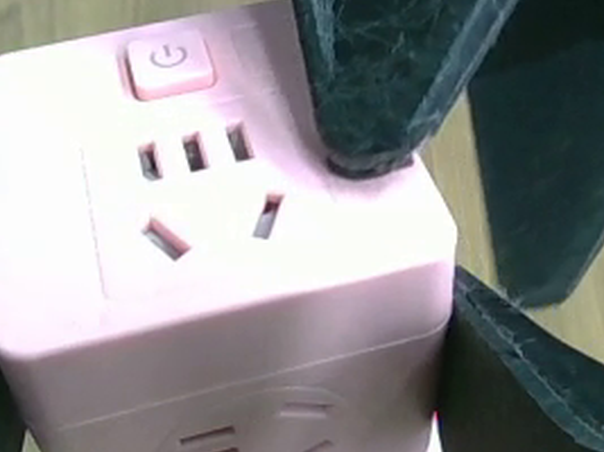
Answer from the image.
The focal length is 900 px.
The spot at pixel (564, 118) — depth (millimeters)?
190
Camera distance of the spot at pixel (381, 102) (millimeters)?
111
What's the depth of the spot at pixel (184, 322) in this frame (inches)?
4.3
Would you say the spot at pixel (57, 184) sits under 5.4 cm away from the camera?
Nope.
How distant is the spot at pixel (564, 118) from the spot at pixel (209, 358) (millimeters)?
108
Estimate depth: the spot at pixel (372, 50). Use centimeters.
11.3
